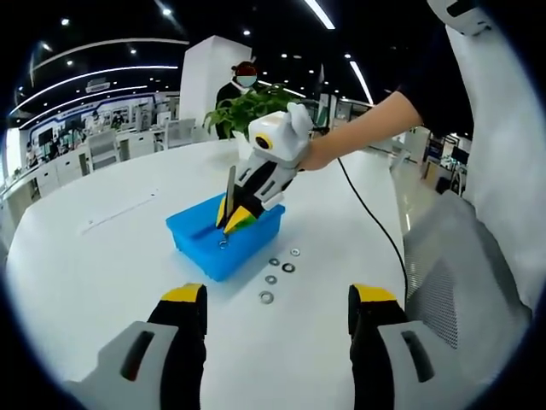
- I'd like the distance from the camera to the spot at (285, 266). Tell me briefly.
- Maybe 10.1 inches.
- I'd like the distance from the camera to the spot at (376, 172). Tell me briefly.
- Maybe 34.0 inches.
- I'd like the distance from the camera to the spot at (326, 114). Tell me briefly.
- Maybe 71.1 inches.
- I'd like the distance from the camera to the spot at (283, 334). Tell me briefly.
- Maybe 6.3 inches.
